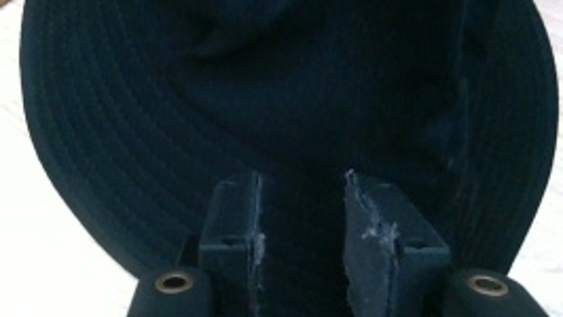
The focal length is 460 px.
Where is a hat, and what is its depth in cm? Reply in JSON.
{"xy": [240, 91], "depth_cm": 17.6}
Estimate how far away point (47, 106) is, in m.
0.20
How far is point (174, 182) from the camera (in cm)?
18.8
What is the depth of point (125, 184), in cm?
19.0
